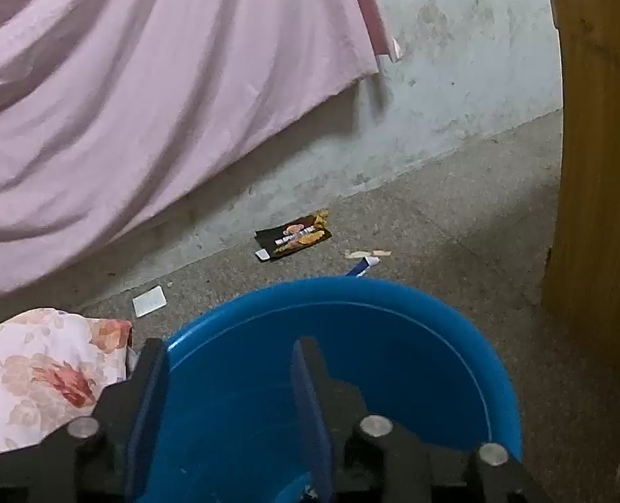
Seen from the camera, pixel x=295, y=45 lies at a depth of 0.917m.
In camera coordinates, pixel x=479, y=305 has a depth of 0.825m.
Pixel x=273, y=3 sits 0.846m from the camera.
